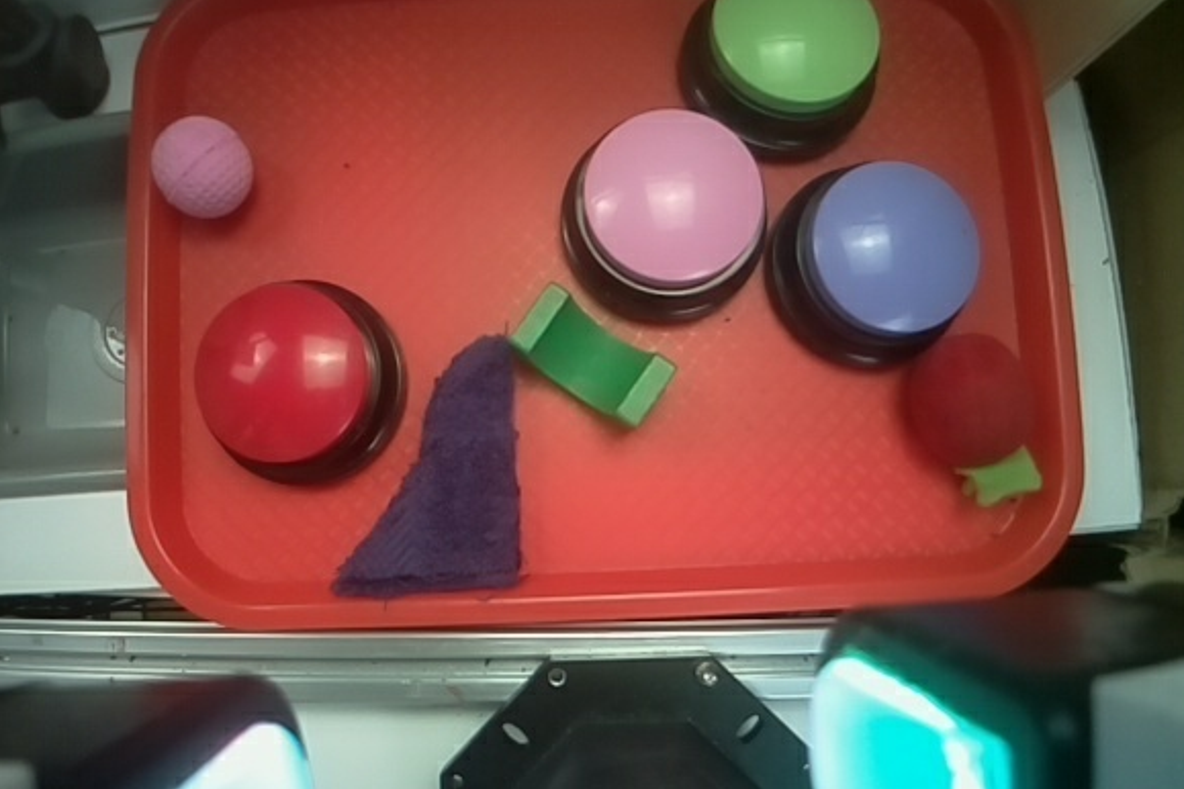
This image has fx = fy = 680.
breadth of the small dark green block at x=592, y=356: 3.1 cm.
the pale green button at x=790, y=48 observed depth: 26.6 cm.
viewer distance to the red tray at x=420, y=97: 29.3 cm.
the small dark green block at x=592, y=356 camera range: 27.9 cm.
